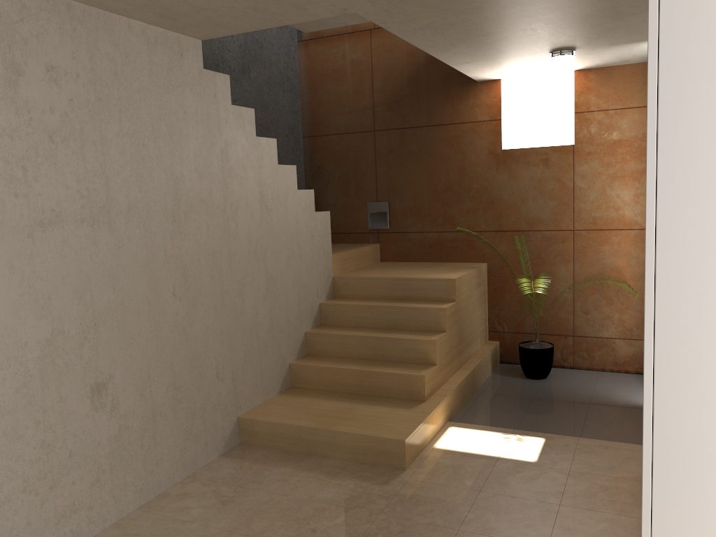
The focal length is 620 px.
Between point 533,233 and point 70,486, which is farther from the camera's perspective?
point 533,233

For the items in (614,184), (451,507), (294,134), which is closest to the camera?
(451,507)

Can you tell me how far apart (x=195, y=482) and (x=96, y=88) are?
2153 millimetres

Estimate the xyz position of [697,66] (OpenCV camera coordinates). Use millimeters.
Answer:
(714, -425, 1305)

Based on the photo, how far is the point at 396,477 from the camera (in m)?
3.44

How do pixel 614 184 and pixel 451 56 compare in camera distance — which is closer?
pixel 451 56

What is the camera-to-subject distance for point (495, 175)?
5476 millimetres

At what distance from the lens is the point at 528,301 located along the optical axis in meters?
5.49

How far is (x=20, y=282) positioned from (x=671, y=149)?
247 cm

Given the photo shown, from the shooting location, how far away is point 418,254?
588cm

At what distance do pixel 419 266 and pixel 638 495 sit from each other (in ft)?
9.22

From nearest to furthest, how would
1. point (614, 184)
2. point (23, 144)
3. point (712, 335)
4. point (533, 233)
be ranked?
point (712, 335) < point (23, 144) < point (614, 184) < point (533, 233)

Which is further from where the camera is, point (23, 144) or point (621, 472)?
point (621, 472)

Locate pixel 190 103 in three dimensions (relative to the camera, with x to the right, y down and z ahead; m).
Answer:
(-0.96, -0.95, 3.55)

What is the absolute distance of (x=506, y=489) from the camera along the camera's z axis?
325 cm

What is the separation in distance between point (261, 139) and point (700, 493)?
135 inches

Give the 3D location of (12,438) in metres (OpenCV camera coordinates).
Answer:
(-1.44, 0.71, 2.58)

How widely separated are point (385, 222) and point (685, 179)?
4.67 meters

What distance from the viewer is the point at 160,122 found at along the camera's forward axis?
10.9 ft

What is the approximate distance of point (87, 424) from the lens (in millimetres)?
2921

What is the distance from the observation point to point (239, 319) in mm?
3996

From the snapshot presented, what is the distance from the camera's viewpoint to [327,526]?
2.97 meters

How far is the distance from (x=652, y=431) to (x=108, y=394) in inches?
96.9
